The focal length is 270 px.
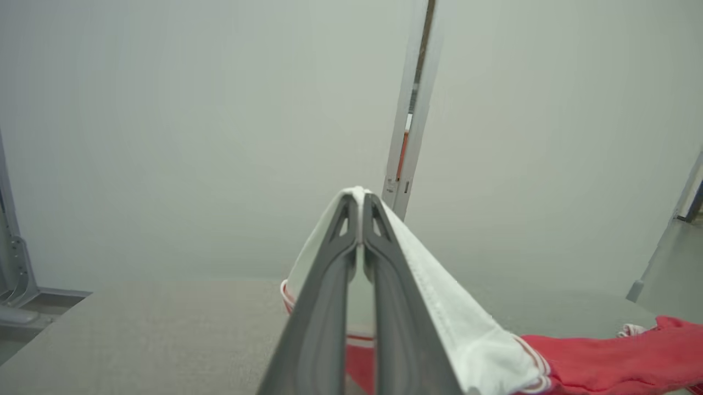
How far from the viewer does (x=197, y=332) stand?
0.339m

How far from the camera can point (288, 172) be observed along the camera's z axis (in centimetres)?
70.0

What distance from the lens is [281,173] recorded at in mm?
699

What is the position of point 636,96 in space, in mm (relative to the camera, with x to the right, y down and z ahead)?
(827, -267, 729)

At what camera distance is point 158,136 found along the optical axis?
2.105 ft

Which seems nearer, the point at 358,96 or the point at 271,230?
the point at 358,96

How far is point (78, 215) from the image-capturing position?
0.676 meters

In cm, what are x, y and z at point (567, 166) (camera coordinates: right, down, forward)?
(64.2, -6.6, 77.2)

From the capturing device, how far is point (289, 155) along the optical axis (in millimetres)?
688

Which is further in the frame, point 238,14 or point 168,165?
point 168,165

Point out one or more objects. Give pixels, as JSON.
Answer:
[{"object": "white cloth", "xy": [439, 291]}]

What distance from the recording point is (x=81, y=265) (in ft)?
2.346

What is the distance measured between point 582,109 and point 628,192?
1.140 ft

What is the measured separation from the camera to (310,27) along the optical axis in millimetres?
608

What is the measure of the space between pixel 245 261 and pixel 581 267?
109.6cm

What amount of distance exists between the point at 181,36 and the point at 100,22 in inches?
6.94

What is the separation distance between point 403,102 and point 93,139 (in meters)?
0.768

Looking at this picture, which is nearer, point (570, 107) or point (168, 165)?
point (168, 165)
